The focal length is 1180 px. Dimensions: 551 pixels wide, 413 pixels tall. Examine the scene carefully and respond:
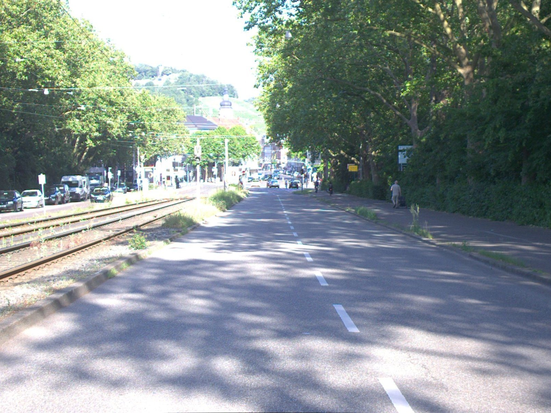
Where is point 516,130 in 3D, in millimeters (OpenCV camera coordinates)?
(7738, -2421, 37987)

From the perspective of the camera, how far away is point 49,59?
78238mm

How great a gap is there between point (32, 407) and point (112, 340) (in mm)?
3618

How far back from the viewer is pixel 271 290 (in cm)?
1791

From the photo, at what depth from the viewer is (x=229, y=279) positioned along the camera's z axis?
1974 cm

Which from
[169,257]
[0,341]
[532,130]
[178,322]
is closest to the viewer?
[0,341]

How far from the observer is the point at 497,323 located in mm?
13909

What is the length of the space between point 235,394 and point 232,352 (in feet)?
7.12

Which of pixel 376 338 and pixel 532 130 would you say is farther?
pixel 532 130

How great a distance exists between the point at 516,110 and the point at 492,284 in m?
19.3

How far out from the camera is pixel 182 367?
10180 mm

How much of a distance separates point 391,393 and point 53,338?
435cm

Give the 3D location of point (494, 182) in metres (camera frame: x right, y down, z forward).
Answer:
(9.54, -1.06, 51.65)

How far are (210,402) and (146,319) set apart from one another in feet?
17.6

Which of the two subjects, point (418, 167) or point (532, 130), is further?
point (418, 167)

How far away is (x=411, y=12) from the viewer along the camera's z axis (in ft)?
179

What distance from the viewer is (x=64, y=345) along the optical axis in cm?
1155

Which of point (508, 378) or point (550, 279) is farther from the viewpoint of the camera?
point (550, 279)

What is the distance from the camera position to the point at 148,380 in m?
9.47

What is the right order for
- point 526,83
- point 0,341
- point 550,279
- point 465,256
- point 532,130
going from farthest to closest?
point 532,130 → point 526,83 → point 465,256 → point 550,279 → point 0,341

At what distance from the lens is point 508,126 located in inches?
1505

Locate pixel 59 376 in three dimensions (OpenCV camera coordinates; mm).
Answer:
(-1763, 1379, 9621)

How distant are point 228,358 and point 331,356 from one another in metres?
1.00
